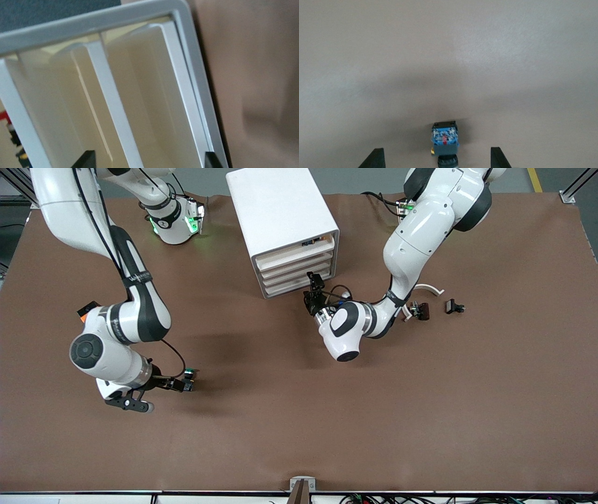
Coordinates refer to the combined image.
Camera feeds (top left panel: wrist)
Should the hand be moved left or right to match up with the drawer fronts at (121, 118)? Left.
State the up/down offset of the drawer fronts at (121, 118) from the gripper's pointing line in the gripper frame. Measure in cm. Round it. Up 4 cm.
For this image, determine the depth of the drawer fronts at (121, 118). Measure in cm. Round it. Approx. 17 cm.
